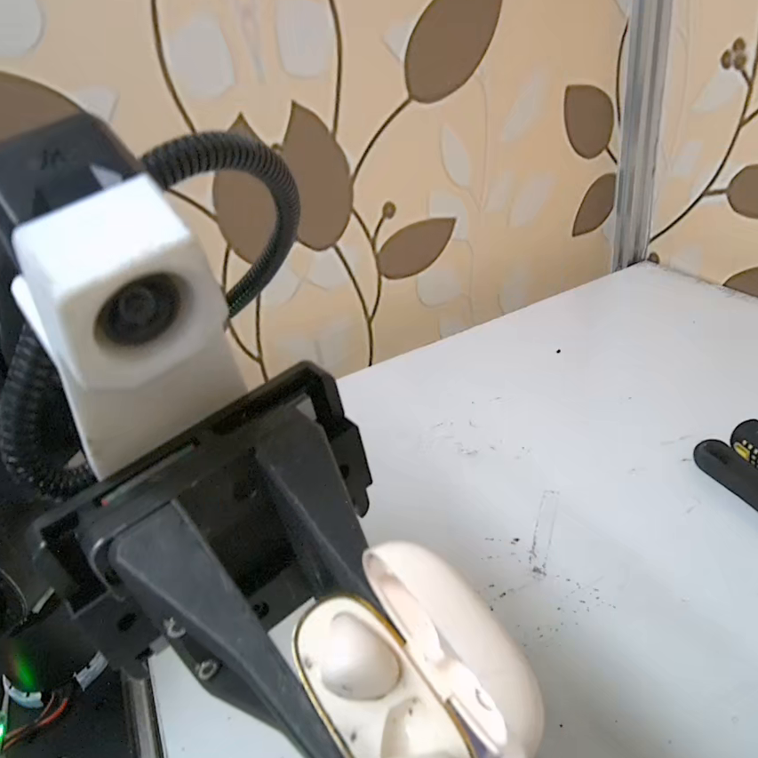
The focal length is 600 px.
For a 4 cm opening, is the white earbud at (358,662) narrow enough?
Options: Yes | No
Yes

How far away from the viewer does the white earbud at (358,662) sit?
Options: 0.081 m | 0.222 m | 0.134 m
0.134 m

